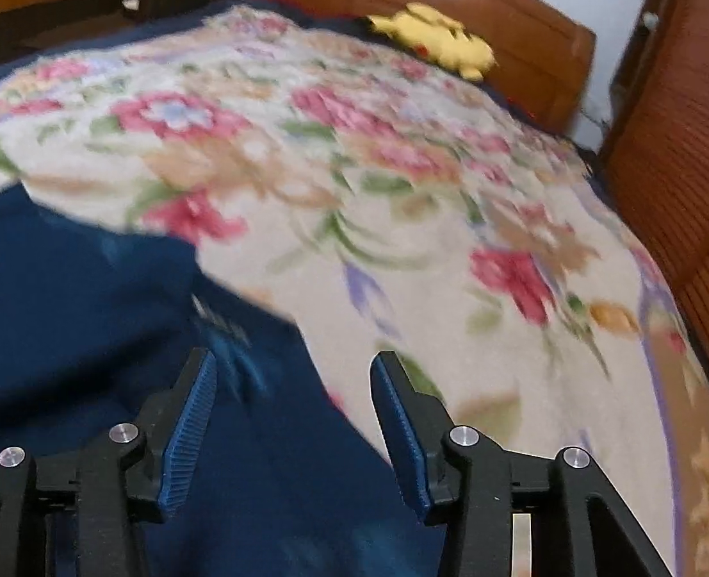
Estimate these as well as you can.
Input: camera-to-spot at pixel (207, 167) minus camera-to-spot at pixel (241, 299) (mm)? Number only.
Output: 148
Input: If I'm looking through this camera, how far away is the spot at pixel (385, 269) (mm)? Number only.
Output: 409
Input: Is the spot at pixel (565, 28) further away from the camera than the spot at pixel (255, 568)?
Output: Yes
Input: Taking depth into account, what's the distance between the spot at pixel (255, 568) and the spot at pixel (565, 28) (mm)? Number only.
Output: 1909
Input: What's the z-distance of the spot at pixel (65, 341) from the camera (mm)? Number only.
Output: 191
